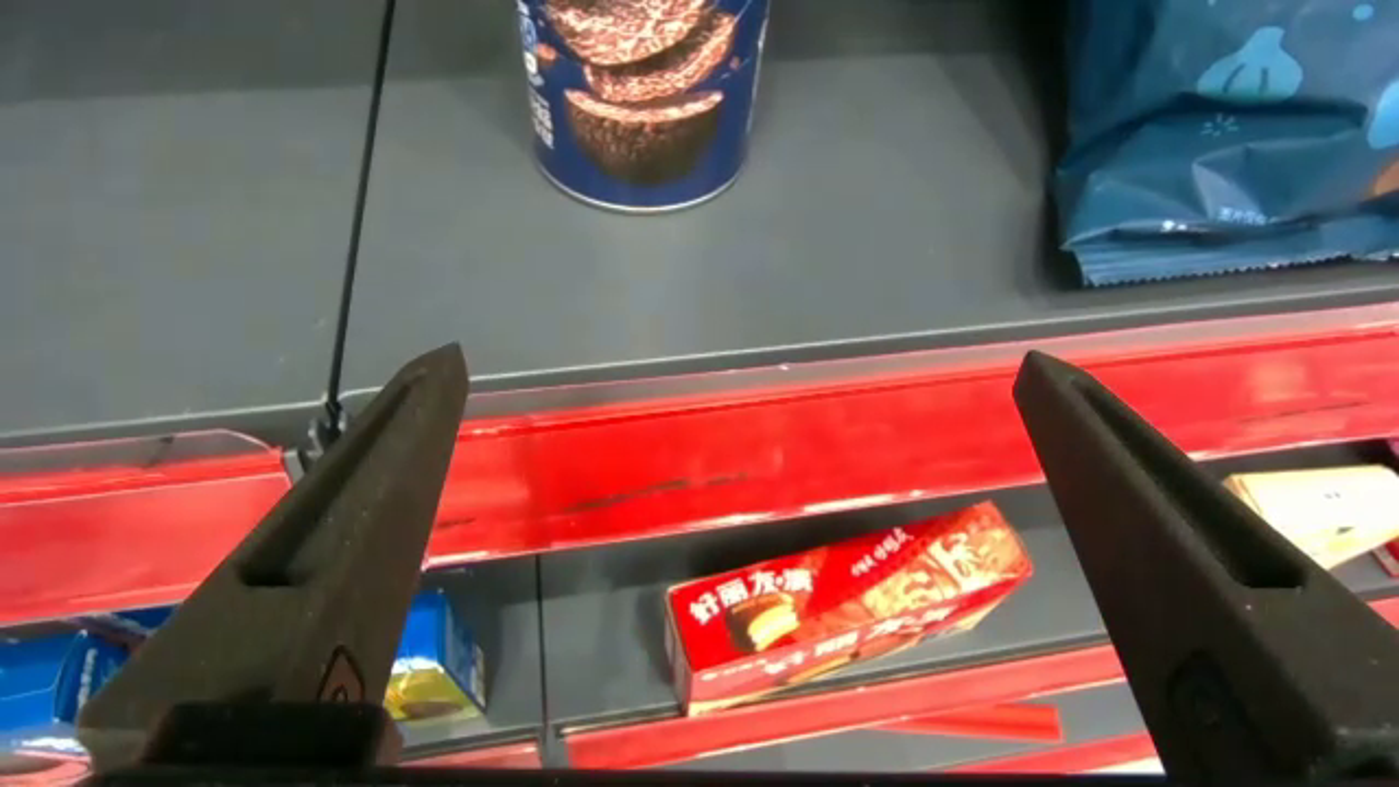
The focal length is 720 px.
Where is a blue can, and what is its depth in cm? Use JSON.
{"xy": [639, 64], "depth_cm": 18.2}
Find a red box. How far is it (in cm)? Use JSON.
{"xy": [814, 611], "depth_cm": 45.3}
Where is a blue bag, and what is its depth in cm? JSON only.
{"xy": [1231, 165], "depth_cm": 17.7}
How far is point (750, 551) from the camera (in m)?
0.578
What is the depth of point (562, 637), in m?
0.543
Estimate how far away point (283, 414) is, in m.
0.171
